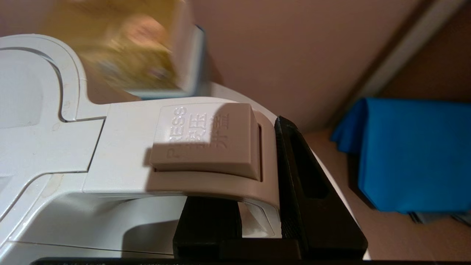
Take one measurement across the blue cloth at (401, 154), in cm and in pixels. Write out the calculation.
Real span ≈ 24.2 cm
Opposite edges: (401, 99), (401, 212)
Span in the image = 212 − 99 = 113 px
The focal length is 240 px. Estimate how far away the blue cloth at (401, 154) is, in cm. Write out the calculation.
Distance from the camera = focal length × real span / span in the image = 240 × 24.2 / 113 = 51.4 cm
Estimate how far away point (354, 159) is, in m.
0.607
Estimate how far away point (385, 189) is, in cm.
49.3
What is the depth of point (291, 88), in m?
0.544
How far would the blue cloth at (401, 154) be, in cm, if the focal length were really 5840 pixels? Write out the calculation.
Distance from the camera = focal length × real span / span in the image = 5840 × 24.2 / 113 = 1250.7 cm
